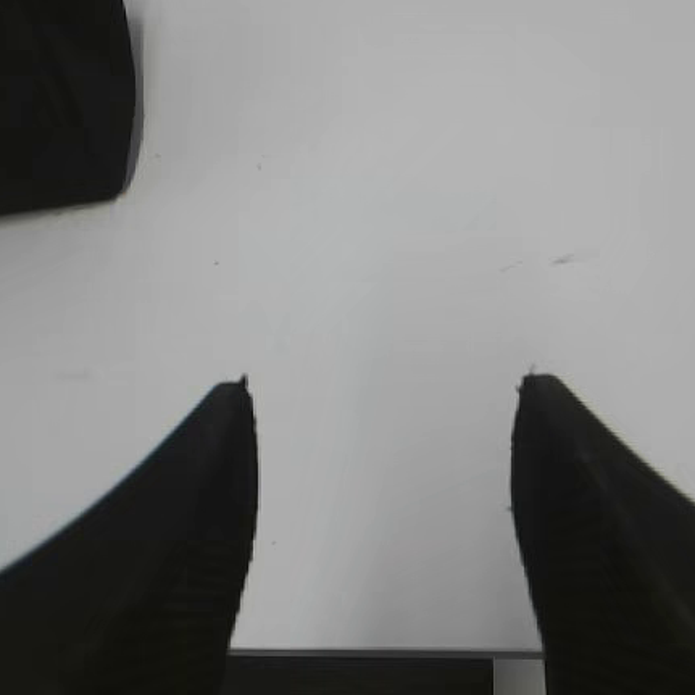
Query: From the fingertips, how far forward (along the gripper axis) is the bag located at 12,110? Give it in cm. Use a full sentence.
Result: Looking down the gripper's axis, the fingertips are behind the bag located at 12,110 by 27.4 cm.
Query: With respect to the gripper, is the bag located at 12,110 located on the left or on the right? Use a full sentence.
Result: With the gripper as reference, the bag located at 12,110 sits to the left.
